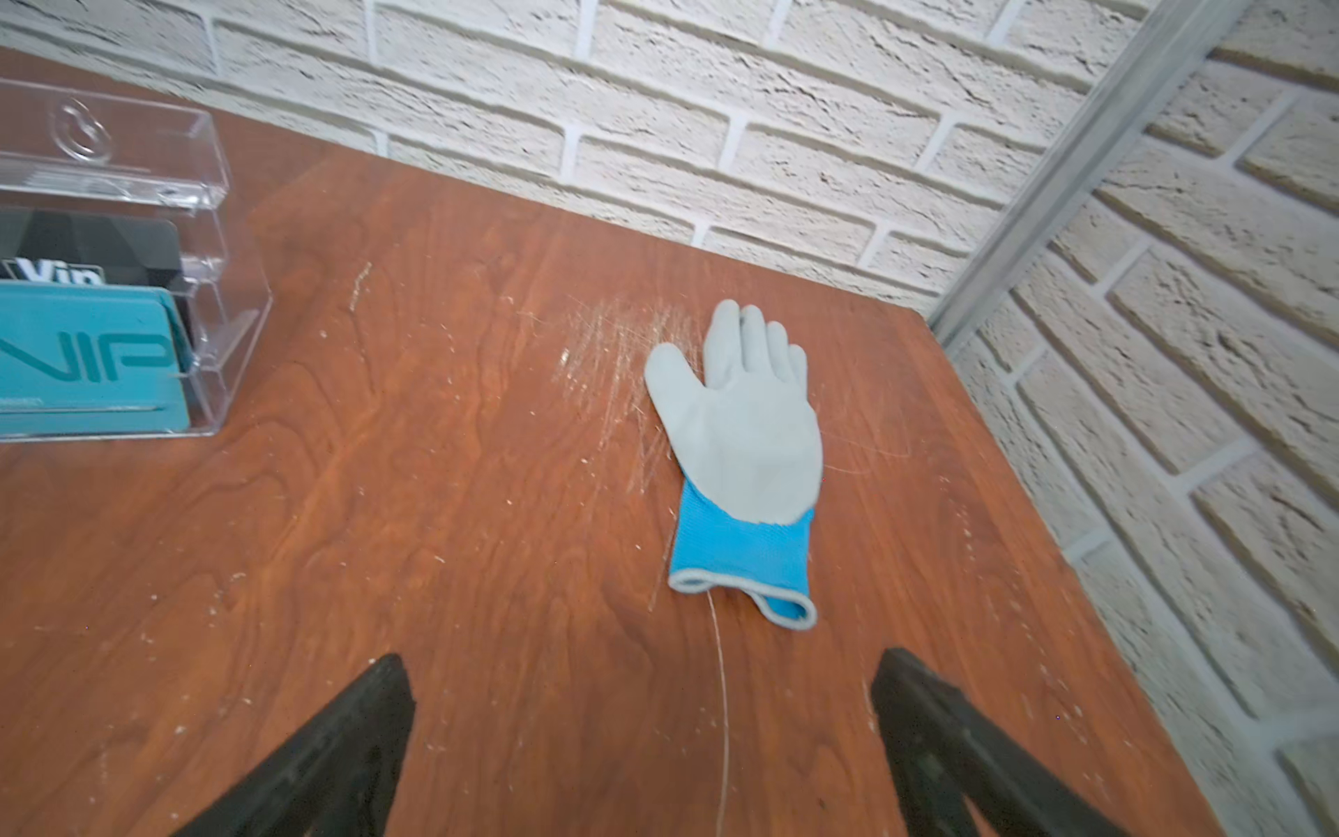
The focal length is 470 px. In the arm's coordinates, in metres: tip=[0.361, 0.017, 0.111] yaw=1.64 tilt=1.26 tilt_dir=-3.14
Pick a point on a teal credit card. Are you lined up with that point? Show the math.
Teal credit card: at (95, 356)
Where the gripper would land if lowered straight down: (577, 781)
Gap right in the image: about -0.214 m
Gap up in the image: about 0.121 m
Image right, in the arm's axes = (cos(yaw), sin(yaw)) = (cos(1.64), sin(1.64)) = (-0.069, 0.998)
Image up, in the arm's axes = (-sin(yaw), cos(yaw)) = (-0.998, -0.069)
Move = gap right * image right + gap up * image up = -0.214 * (-0.069, 0.998) + 0.121 * (-0.998, -0.069) = (-0.106, -0.222) m
Target = tip + move = (0.361, 0.017) + (-0.106, -0.222) = (0.255, -0.205) m
Length of the move = sqrt((-0.106)^2 + (-0.222)^2) = 0.246 m
Lined up (within 0.02 m)? 0.246 >= 0.02, so no
